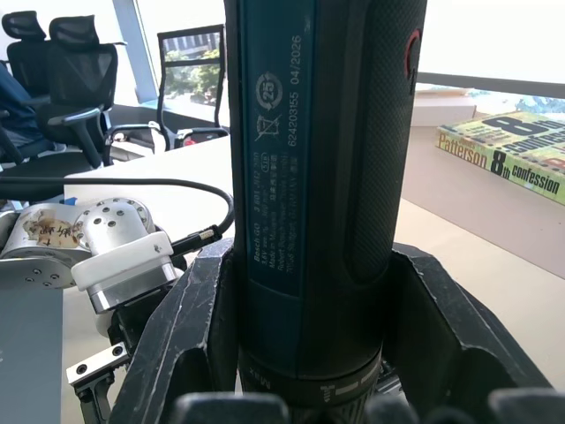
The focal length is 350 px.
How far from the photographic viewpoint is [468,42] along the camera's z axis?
2.873 feet

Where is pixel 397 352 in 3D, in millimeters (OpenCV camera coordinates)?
(26, 32, 78)

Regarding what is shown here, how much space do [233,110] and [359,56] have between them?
24 mm

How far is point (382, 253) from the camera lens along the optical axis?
0.069m

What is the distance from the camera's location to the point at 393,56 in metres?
0.057

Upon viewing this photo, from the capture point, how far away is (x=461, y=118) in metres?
0.664

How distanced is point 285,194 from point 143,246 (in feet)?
0.431

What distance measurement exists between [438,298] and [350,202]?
0.080 ft

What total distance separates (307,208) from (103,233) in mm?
221

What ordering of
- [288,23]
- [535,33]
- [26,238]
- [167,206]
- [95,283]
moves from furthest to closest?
[535,33] → [167,206] → [26,238] → [95,283] → [288,23]

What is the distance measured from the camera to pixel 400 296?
76 mm

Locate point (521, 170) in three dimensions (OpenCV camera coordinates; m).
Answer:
(0.307, -0.049, 0.441)

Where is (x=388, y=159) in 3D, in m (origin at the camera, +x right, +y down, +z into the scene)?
(0.019, -0.009, 0.062)

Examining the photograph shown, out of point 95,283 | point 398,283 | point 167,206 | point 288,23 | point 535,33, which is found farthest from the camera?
point 535,33

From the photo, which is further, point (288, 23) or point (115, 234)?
point (115, 234)

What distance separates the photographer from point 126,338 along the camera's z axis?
0.184 meters

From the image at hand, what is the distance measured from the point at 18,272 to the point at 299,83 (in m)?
0.263

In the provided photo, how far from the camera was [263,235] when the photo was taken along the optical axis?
6.7 centimetres

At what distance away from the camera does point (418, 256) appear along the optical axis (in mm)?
75

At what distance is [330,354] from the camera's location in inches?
2.88

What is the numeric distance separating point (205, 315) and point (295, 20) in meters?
0.051

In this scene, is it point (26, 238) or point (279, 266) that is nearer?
point (279, 266)
